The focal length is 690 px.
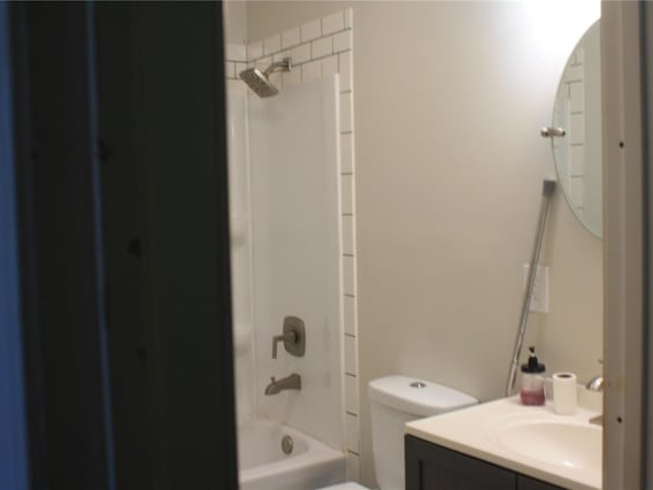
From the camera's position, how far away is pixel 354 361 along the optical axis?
2.53 metres

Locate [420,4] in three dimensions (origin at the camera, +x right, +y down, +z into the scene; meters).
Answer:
(0.29, -0.75, 2.14)

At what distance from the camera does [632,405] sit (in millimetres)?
858

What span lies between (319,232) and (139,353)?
7.18 feet

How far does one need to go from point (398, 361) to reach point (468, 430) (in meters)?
0.69

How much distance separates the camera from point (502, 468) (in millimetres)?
1467

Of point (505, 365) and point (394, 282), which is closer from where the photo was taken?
point (505, 365)

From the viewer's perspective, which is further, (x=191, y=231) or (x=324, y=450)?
(x=324, y=450)

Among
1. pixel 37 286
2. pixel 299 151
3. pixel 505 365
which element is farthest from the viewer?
pixel 299 151

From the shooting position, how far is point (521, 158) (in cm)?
188

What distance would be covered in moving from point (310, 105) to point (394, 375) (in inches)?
41.9

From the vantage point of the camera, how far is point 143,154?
0.44m

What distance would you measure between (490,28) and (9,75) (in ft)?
5.62

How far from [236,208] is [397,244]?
95 centimetres

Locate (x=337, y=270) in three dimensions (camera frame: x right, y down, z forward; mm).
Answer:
(41, 96, 2558)

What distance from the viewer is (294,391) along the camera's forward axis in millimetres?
2844

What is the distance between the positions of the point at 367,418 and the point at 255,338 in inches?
30.8

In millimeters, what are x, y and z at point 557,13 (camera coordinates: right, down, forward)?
(587, -590, 1749)

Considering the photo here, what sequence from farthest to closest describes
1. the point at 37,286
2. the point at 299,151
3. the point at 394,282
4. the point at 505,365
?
the point at 299,151, the point at 394,282, the point at 505,365, the point at 37,286

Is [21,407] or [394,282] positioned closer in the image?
[21,407]

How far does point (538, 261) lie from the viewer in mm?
1840

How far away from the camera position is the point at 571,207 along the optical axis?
174 centimetres

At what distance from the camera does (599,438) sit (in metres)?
1.57
